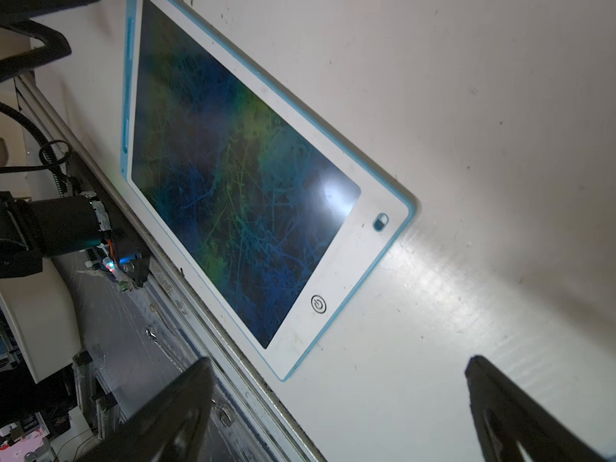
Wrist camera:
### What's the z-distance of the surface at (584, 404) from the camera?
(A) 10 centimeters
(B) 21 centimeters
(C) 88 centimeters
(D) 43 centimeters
A

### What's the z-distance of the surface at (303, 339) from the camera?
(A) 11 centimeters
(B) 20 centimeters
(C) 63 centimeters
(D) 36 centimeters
B

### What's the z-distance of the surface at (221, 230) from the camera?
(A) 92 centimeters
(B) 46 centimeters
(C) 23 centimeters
C

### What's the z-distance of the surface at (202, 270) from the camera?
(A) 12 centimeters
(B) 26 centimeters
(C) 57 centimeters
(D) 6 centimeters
B

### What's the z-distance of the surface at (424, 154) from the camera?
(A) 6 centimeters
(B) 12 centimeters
B

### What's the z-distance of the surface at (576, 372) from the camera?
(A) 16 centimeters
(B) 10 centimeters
B

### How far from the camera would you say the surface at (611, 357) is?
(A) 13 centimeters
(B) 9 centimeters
B

